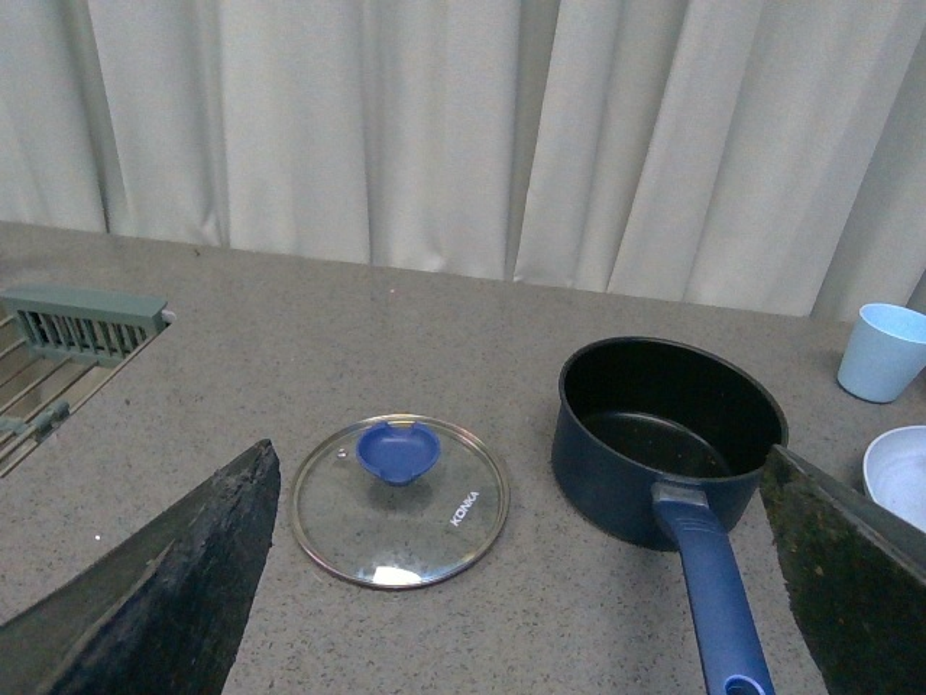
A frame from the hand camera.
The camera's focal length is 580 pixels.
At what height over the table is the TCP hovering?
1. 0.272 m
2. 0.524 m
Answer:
1. 0.272 m
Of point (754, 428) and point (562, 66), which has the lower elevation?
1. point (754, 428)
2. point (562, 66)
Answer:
1. point (754, 428)
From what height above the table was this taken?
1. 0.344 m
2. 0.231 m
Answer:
1. 0.344 m
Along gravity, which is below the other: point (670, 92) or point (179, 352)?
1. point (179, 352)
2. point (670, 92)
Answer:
1. point (179, 352)
